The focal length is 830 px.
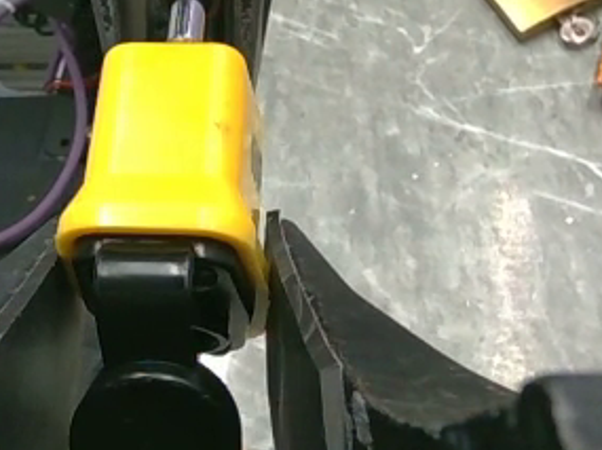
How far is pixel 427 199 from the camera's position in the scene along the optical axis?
50.9 centimetres

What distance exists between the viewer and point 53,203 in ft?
1.679

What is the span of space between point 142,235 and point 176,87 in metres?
0.025

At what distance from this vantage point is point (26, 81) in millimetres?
559

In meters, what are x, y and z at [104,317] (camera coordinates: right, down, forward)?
(-0.025, 0.012, 0.107)

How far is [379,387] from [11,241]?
18.44 inches

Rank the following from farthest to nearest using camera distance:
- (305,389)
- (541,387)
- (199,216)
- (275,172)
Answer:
(275,172), (199,216), (305,389), (541,387)

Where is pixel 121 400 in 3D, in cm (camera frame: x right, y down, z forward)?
(-2.3, 2.2, 10.7)

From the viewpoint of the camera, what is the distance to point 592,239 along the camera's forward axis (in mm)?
490

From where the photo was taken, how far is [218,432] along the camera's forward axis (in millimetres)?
108

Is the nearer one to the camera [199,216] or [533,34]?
[199,216]

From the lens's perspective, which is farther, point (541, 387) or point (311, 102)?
point (311, 102)

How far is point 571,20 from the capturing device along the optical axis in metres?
0.545

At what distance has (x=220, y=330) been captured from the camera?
11.6 cm

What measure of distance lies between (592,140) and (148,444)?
0.457 meters

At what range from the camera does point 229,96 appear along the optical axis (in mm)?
123

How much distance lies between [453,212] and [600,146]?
0.319ft

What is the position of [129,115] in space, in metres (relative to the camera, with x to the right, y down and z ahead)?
(-0.025, -0.016, 0.119)

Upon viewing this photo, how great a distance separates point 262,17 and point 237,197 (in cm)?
6.7

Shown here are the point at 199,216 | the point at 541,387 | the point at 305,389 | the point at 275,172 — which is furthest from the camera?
the point at 275,172

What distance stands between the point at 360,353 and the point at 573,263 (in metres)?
0.423

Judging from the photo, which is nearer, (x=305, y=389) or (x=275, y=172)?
(x=305, y=389)

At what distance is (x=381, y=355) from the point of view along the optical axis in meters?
0.088
